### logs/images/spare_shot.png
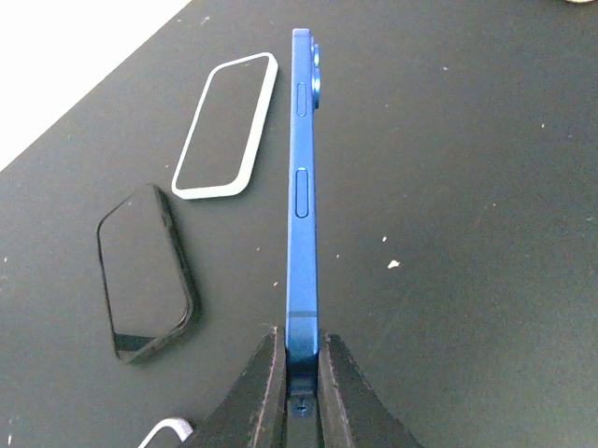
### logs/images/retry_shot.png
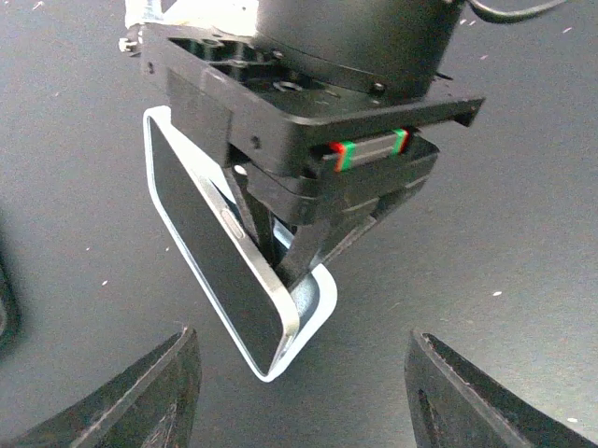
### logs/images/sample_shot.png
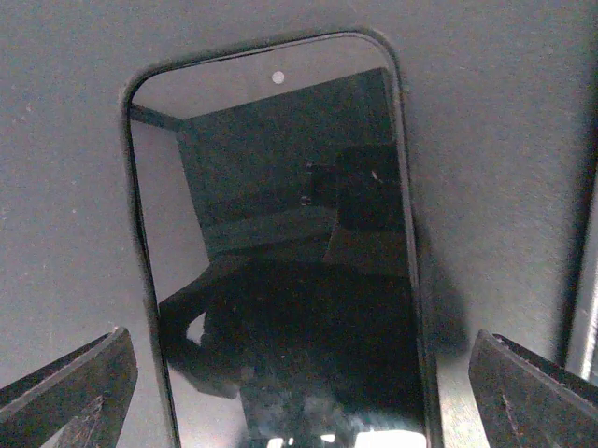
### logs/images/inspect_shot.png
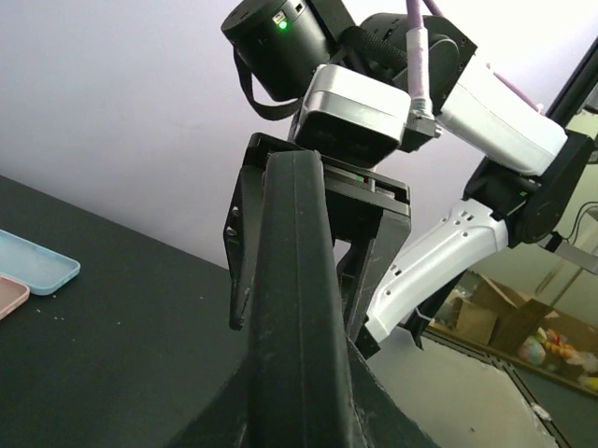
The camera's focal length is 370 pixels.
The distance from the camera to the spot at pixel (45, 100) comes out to 64.5cm.
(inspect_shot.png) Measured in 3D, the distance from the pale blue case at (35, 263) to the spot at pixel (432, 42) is 51.9cm.
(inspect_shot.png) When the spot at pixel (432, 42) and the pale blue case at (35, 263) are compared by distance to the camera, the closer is the spot at pixel (432, 42).
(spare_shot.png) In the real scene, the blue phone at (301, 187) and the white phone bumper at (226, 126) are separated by 24.0cm, point to point.
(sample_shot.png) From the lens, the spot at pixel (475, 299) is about 10.1cm away.
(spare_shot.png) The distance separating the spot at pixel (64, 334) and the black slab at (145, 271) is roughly 10.5cm.
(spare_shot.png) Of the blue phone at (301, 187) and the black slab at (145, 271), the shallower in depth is the blue phone.
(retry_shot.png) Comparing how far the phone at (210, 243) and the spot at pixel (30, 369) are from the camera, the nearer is the phone at (210, 243).
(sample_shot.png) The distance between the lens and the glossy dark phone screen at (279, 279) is 10.6cm.
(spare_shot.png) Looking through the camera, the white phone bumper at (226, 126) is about 32.8cm away.
